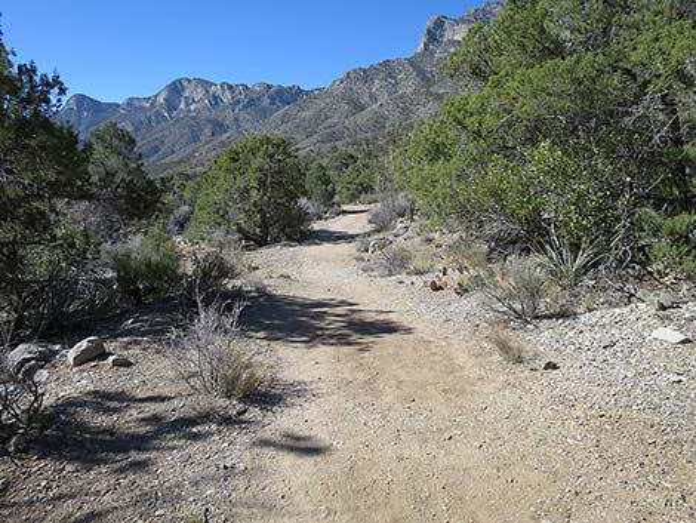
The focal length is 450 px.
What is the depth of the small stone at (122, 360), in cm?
514.1
